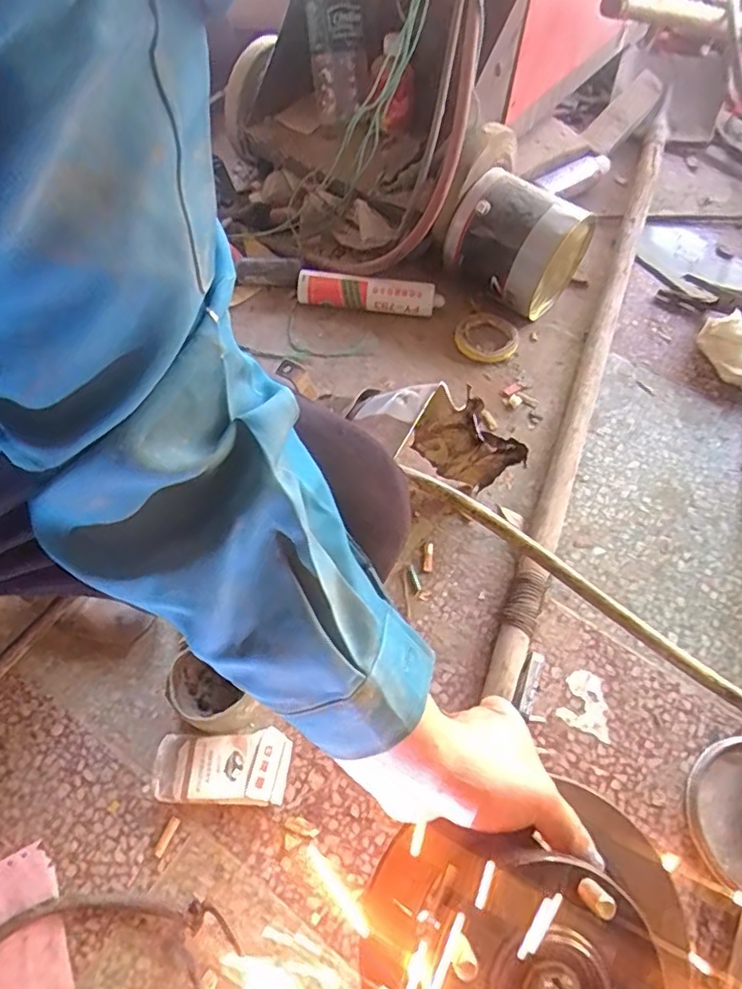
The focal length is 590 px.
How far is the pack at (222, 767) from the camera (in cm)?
57.2
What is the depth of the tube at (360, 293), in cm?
89.6
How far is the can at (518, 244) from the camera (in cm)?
89.6
